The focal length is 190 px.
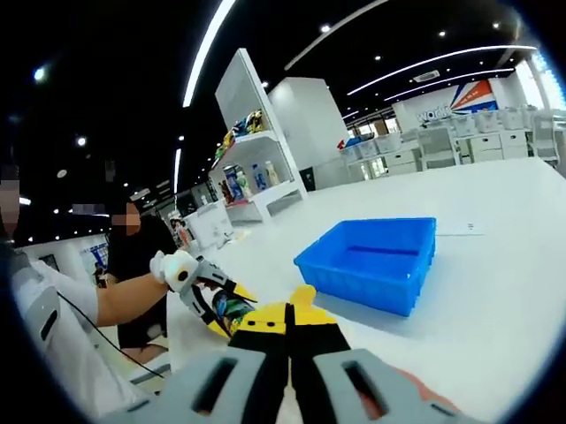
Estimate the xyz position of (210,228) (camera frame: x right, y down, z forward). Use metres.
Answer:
(-0.501, 0.099, 1.071)

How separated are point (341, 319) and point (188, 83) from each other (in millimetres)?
2580

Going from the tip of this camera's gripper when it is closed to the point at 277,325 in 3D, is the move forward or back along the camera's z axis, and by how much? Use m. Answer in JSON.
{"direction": "back", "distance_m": 0.054}

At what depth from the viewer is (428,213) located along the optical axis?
413 mm

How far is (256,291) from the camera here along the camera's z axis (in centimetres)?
42.3

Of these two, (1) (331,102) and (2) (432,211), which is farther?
(1) (331,102)

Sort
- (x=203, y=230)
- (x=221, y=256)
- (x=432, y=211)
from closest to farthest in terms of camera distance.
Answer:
(x=432, y=211), (x=221, y=256), (x=203, y=230)

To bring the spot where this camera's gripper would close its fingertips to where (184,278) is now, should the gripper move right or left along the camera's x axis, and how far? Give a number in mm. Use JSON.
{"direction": "left", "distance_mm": 201}

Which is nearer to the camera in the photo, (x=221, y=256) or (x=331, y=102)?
(x=221, y=256)

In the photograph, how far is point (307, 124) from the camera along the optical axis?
2.686 m

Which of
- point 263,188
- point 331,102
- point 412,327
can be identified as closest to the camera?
point 412,327

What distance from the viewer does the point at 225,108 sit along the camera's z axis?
59.85 inches

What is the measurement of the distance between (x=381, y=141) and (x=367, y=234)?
2246 millimetres

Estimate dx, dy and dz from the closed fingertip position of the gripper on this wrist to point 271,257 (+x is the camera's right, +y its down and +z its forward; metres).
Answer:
(-0.080, 0.090, 0.459)

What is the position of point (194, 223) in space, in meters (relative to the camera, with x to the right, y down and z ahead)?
(-0.586, 0.064, 1.004)

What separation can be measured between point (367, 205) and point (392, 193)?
0.121 metres

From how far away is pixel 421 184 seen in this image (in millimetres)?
628

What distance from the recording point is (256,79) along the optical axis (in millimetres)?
1086

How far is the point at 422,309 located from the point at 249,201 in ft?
3.266

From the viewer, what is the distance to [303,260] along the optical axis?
342mm

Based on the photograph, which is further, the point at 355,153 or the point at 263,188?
the point at 355,153

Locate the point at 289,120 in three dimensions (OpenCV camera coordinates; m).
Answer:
(-0.047, -1.535, 2.859)

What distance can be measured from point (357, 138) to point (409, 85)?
430.8cm

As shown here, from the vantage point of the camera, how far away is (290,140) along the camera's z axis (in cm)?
303.8

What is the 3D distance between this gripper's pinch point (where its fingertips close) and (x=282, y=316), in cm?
4.8

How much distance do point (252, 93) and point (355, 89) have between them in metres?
4.238

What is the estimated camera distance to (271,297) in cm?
37.9
